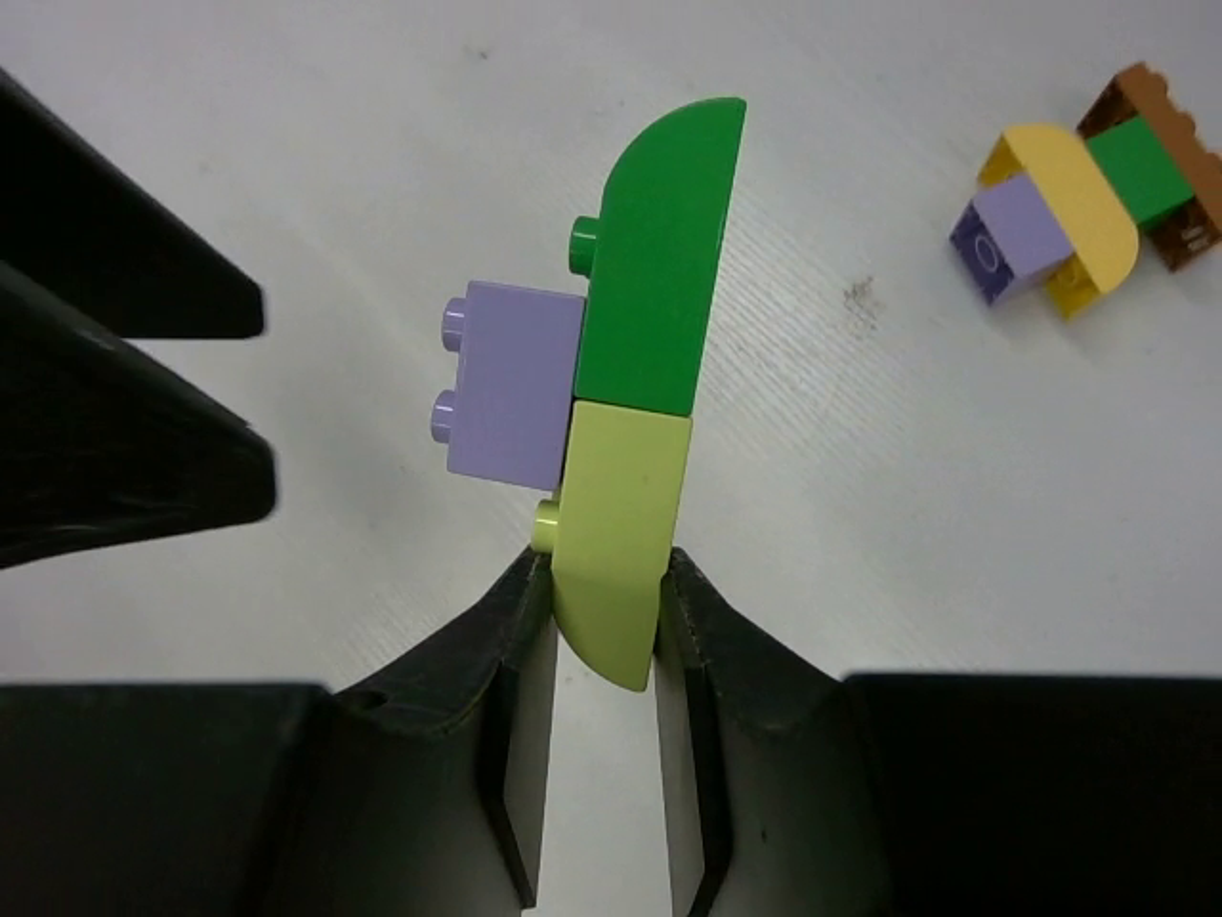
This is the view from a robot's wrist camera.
With a gradient filter shading the lower part of the frame, which of the lilac brick at (x=512, y=383) or the lime brick at (x=615, y=545) receives heavier shading? the lime brick
Suppose the image is rotated 180 degrees. Which of the green brick at (x=659, y=268) or the lime brick at (x=615, y=545) would end up nearer the bottom edge? the green brick
